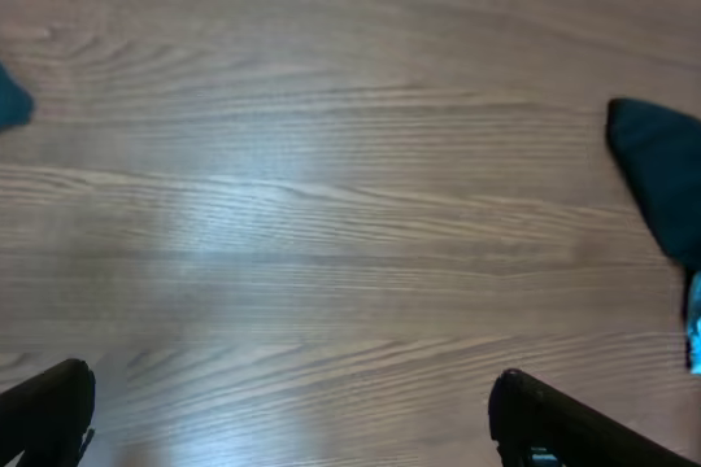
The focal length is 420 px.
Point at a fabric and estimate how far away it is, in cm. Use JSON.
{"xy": [658, 136], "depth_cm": 53.0}
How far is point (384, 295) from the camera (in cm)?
45.4
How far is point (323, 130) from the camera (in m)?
0.435
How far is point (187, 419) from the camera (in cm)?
39.9
